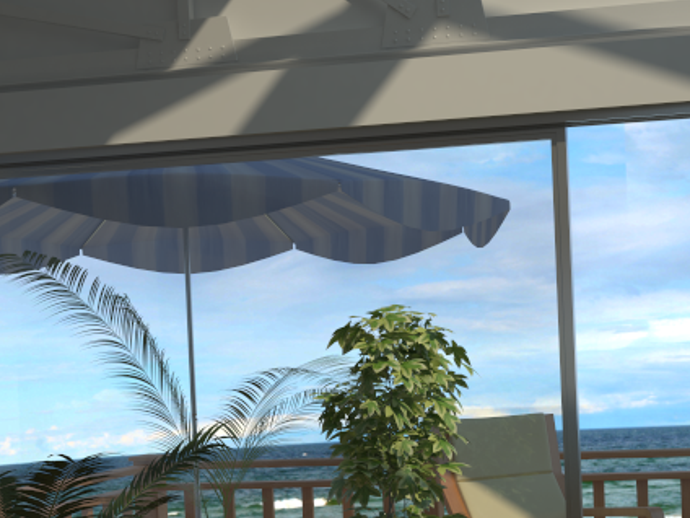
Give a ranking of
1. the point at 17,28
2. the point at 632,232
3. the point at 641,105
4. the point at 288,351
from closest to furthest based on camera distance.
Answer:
the point at 641,105 → the point at 288,351 → the point at 17,28 → the point at 632,232

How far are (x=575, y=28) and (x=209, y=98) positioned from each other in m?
1.22

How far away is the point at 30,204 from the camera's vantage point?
5157 millimetres

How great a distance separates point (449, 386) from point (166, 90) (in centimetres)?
141

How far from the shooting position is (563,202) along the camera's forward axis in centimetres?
459

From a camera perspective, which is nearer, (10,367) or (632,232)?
(10,367)

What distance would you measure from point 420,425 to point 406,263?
2.48 feet

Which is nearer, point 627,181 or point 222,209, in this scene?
point 222,209

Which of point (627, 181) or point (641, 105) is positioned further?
point (627, 181)

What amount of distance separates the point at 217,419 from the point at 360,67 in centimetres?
127

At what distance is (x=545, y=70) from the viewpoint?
14.8 ft

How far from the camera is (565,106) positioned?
4.50m

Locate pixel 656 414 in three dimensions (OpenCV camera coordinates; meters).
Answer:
(2.37, 1.18, 10.78)

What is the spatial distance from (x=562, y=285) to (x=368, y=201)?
0.71 meters

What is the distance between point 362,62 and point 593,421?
668 cm

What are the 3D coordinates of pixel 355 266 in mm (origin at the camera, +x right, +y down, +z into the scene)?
(37, 26, 4801)

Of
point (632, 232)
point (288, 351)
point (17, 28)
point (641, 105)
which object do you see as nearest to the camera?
point (641, 105)

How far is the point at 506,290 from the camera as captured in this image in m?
4.65

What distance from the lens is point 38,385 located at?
5.11 meters

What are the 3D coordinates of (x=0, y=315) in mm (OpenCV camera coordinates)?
(-1193, 202, 5169)

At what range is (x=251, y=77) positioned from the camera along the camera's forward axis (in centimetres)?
481

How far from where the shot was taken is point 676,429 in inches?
424

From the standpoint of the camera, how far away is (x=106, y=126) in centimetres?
495
